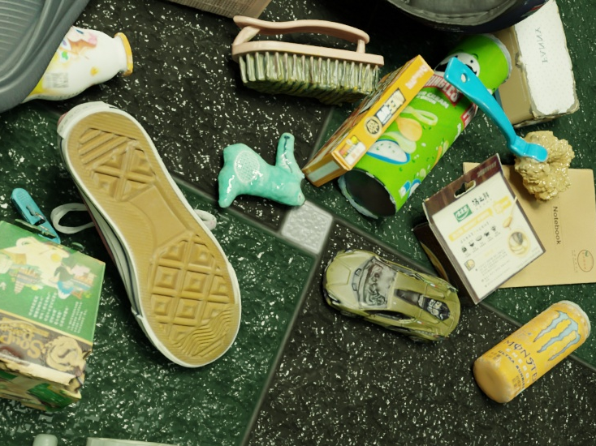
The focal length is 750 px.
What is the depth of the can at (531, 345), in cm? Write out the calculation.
Edges: (481, 389), (584, 311)
Actual span across the line of sight: about 14.8 cm
Span in the image = sqrt((584 - 481)^2 + (389 - 311)^2) = 129 px
Distance from the camera = focal length * actual span / span in the image = 750 * 14.8 / 129 = 86.0 cm
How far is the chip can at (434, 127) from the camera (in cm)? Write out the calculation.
Edges: (502, 42), (355, 209)
Actual span across the line of sight: about 23.5 cm
Span in the image = sqrt((502 - 355)^2 + (209 - 42)^2) = 222 px
Distance from the camera = focal length * actual span / span in the image = 750 * 23.5 / 222 = 79.4 cm
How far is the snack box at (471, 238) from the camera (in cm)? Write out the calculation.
Edges: (446, 185), (509, 279)
Actual span across the line of sight: about 12.4 cm
Span in the image = sqrt((509 - 446)^2 + (279 - 185)^2) = 113 px
Distance from the camera = focal length * actual span / span in the image = 750 * 12.4 / 113 = 82.3 cm
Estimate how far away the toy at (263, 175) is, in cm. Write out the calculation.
Edges: (217, 177), (304, 177)
Actual span across the line of sight: about 8.2 cm
Span in the image = 304 - 217 = 87 px
Distance from the camera = focal length * actual span / span in the image = 750 * 8.2 / 87 = 70.7 cm
